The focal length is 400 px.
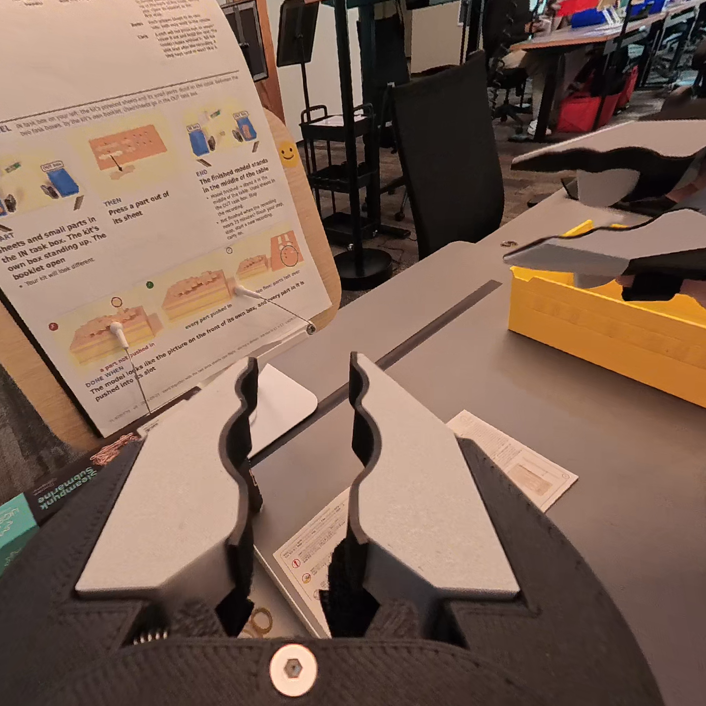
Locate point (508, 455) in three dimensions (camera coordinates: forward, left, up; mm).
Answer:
(465, -174, -123)

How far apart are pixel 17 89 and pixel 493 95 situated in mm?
5642

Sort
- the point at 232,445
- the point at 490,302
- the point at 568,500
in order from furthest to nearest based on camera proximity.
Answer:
1. the point at 490,302
2. the point at 568,500
3. the point at 232,445

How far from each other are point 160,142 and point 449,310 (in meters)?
0.510

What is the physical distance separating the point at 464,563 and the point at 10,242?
0.372 m

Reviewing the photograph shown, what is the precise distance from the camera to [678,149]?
0.264 meters

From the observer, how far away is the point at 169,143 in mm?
356

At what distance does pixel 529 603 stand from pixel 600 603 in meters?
0.011

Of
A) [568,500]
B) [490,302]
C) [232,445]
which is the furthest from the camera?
[490,302]

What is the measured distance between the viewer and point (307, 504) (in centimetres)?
42.0

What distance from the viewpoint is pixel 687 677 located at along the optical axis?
296 millimetres

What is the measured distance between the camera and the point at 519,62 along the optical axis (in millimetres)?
4145

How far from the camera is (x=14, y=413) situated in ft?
5.381

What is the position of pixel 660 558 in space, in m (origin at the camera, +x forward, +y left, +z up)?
(0.368, -0.270, -0.187)

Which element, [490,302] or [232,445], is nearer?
[232,445]

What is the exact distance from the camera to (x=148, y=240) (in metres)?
0.347

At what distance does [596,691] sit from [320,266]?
1.480ft

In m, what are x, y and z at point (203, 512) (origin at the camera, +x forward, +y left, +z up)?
(0.070, 0.029, -0.031)

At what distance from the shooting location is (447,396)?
546mm

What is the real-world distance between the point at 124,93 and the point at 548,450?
54.1 centimetres

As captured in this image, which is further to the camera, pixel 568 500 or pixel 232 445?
pixel 568 500

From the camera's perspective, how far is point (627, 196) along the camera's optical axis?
0.305 meters
